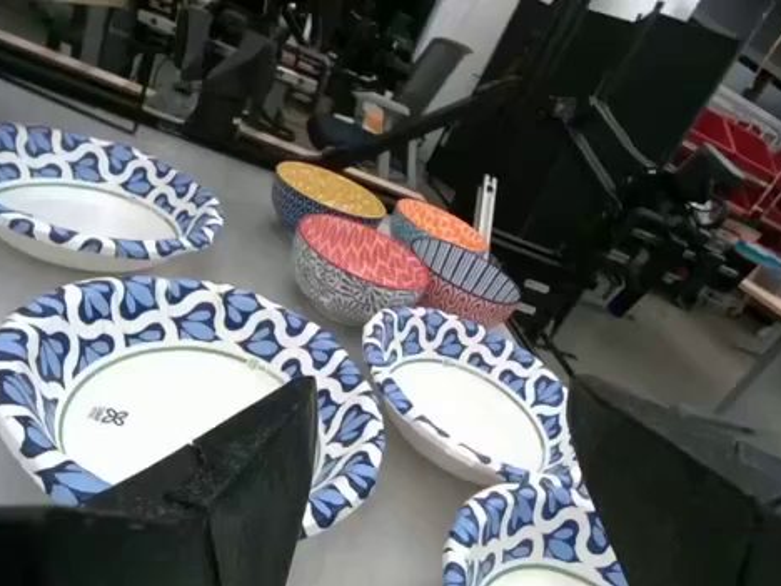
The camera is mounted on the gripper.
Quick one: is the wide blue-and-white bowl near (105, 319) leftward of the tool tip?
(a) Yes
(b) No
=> (a) Yes
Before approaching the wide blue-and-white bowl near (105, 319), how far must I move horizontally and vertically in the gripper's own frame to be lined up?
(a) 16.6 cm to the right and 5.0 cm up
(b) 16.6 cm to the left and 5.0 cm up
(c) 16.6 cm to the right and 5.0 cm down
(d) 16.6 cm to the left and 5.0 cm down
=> (d) 16.6 cm to the left and 5.0 cm down
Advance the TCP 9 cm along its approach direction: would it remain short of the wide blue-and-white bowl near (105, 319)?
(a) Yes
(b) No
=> (a) Yes
